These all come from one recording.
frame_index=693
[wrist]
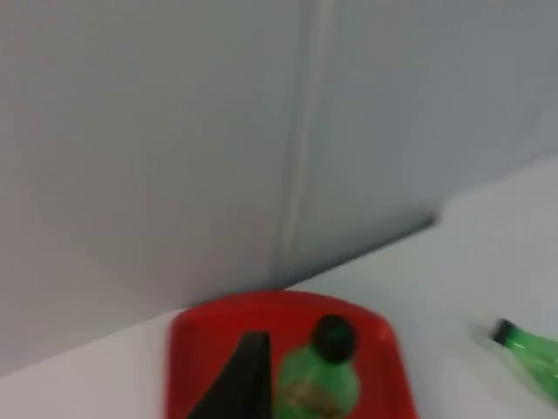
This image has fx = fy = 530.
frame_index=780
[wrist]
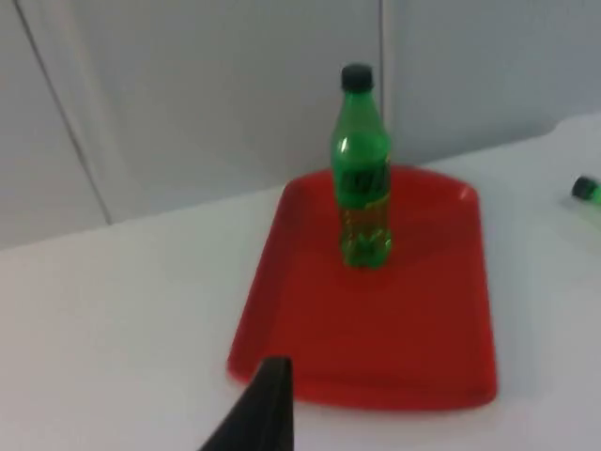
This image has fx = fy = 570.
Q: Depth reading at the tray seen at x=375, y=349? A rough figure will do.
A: 0.57 m
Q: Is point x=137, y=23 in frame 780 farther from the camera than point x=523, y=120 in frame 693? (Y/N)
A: N
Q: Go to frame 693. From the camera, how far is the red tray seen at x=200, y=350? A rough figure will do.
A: 0.57 m
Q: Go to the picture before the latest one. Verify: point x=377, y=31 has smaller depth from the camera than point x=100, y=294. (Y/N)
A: Y
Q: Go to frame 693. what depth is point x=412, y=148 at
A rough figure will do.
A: 0.62 m
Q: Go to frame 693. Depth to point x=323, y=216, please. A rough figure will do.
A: 0.62 m
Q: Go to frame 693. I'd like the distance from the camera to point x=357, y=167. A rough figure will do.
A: 0.58 m
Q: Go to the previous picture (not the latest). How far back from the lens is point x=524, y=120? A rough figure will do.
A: 0.72 m
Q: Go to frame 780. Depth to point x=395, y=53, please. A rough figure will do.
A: 0.74 m
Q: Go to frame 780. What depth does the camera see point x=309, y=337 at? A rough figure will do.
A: 0.59 m
